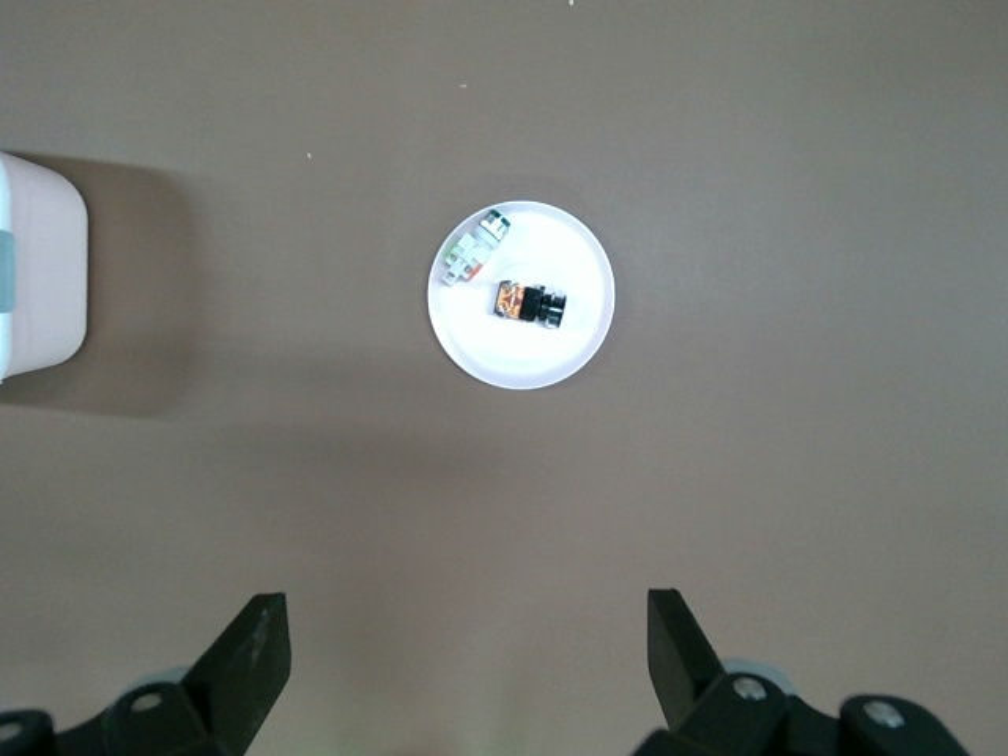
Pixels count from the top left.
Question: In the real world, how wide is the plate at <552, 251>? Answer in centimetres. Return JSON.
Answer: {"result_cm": 18.5}

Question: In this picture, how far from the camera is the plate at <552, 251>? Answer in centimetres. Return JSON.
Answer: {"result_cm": 60.9}

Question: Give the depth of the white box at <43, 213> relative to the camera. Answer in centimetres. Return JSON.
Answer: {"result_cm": 53.8}

